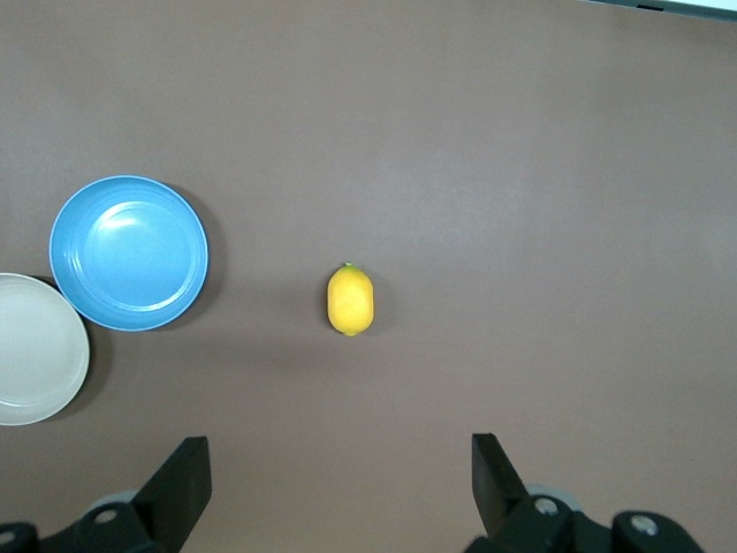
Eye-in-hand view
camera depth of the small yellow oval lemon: 53.8 centimetres
